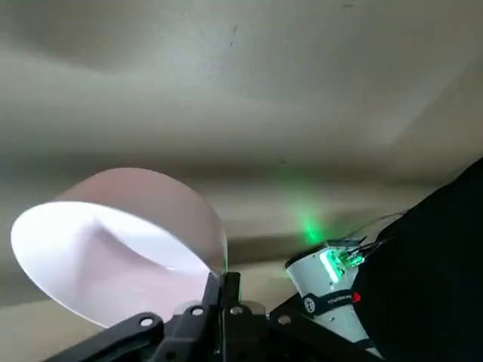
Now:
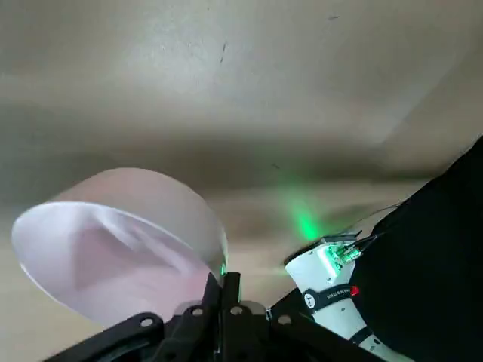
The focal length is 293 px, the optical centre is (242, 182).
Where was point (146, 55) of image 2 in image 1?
[152, 37]
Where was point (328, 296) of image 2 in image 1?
[329, 302]
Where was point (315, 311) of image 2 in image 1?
[314, 316]
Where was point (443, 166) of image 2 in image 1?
[452, 173]
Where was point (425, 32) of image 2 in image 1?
[442, 28]
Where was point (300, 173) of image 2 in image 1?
[306, 173]
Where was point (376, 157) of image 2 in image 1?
[384, 160]
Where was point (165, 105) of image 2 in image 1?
[170, 93]
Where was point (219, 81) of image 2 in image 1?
[227, 69]
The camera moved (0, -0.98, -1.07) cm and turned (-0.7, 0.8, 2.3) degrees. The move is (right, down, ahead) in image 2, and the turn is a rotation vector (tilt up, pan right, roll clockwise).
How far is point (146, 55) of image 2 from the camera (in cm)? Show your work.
Same point in image 1: (152, 37)
Lens distortion: small
With the camera's turn undone = (152, 37) rotated by (0.7, -0.8, -2.3) degrees = (141, 36)
Shift in y = 36 − 55 = -19 px
Pixels from centre = 36 − 182 = -146 px
Depth = (focal length × move down − pixels from centre × move ahead) / shift = (293 × (-0.98) − (-146) × (-1.07)) / (-19) = (-287.14 − 156.22) / (-19) = -443.36 / (-19) = 23.3 cm
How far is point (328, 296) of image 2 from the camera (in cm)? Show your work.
Same point in image 1: (329, 302)
Lens distortion: small
With the camera's turn undone = (329, 302) rotated by (0.7, -0.8, -2.3) degrees = (329, 294)
Shift in y = 294 − 296 = -2 px, too small to triangulate
Depth ≈ 73.7 cm
